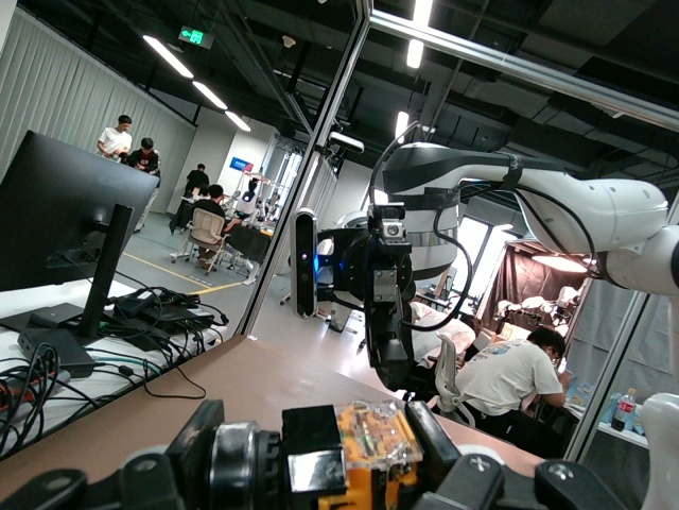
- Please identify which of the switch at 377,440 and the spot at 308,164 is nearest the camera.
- The switch at 377,440
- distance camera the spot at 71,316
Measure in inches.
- Approx. 39.6 inches
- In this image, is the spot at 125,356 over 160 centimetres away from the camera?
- No
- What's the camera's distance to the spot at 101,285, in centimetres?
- Approx. 96.1 centimetres
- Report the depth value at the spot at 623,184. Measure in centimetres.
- Approx. 53.4 centimetres
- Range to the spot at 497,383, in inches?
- Approx. 92.5 inches
